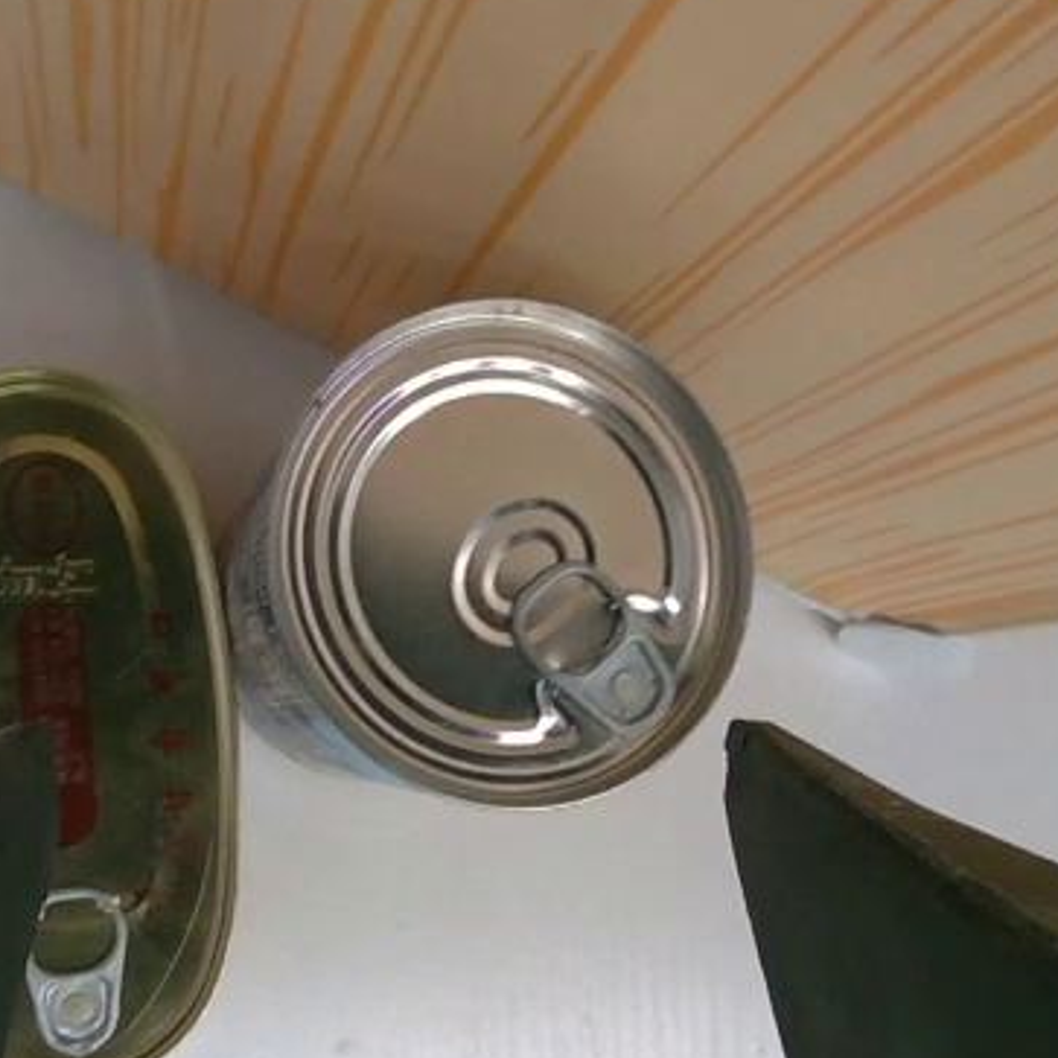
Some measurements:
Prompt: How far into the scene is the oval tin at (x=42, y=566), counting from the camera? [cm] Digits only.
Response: 23.4

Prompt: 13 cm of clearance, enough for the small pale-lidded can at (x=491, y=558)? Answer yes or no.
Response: yes

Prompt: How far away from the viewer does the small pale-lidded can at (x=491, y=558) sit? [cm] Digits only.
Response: 18.8

